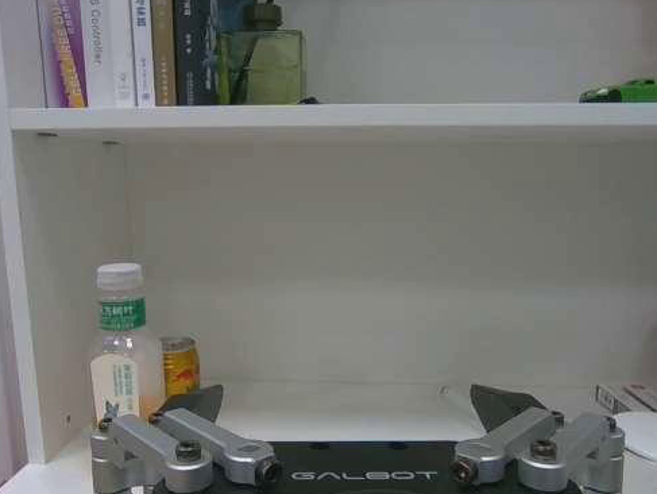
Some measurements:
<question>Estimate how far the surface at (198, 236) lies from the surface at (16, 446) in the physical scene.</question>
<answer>43.9 centimetres</answer>
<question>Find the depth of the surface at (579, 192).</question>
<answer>68.7 centimetres</answer>
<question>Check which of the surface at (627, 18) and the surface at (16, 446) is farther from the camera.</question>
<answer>The surface at (16, 446)</answer>
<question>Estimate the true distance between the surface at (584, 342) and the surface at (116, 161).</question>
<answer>66.3 centimetres</answer>
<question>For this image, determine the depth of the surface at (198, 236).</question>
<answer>72.0 centimetres</answer>
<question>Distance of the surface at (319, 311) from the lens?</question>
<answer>72.5 centimetres</answer>
